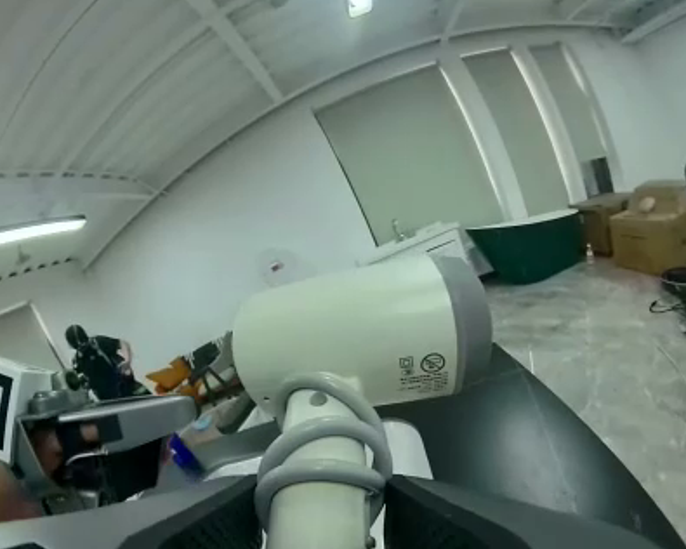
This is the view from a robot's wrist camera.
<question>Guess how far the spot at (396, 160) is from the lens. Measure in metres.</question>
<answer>2.806 metres</answer>
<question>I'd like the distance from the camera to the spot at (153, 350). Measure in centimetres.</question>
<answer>320.7 centimetres</answer>
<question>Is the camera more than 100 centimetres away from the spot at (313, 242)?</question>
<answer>Yes</answer>
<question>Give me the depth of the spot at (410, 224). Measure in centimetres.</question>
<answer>287.4 centimetres</answer>
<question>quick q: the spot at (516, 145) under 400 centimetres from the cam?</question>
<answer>Yes</answer>
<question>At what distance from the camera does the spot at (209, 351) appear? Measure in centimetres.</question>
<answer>305.3 centimetres</answer>
